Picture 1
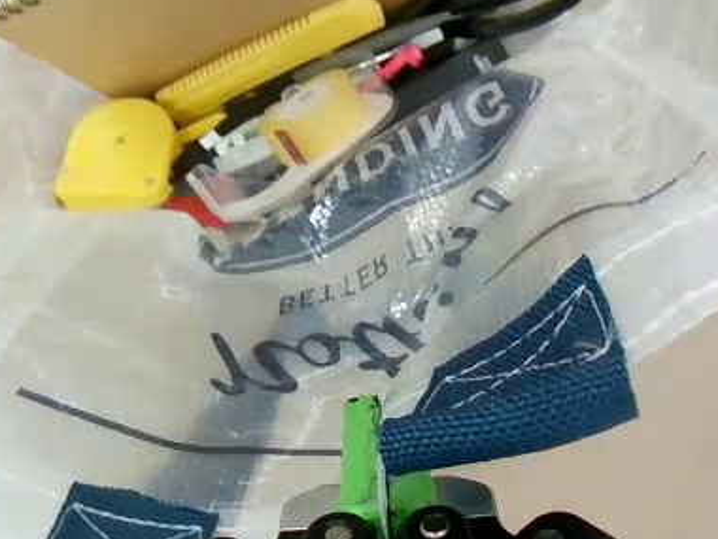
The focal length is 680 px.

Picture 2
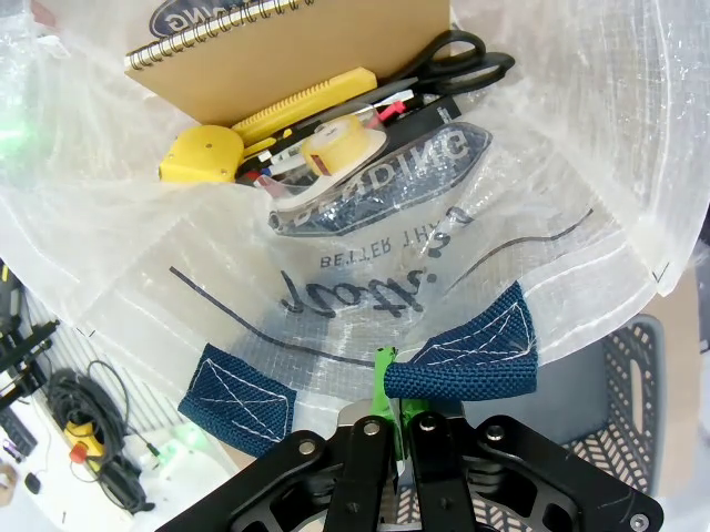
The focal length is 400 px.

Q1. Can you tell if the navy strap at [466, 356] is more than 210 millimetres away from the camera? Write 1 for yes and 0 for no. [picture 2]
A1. 0

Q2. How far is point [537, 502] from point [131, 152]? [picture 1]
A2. 316 millimetres

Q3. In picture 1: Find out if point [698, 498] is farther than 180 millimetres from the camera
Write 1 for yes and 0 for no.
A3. 1

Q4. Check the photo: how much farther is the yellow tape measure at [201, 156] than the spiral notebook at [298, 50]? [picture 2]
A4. 46 millimetres

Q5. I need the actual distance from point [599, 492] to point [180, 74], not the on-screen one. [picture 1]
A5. 348 millimetres

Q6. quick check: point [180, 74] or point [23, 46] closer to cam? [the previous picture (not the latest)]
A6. point [23, 46]

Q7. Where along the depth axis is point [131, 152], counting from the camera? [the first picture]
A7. 317 millimetres

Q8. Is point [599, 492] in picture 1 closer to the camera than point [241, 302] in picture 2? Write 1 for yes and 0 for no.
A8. 0

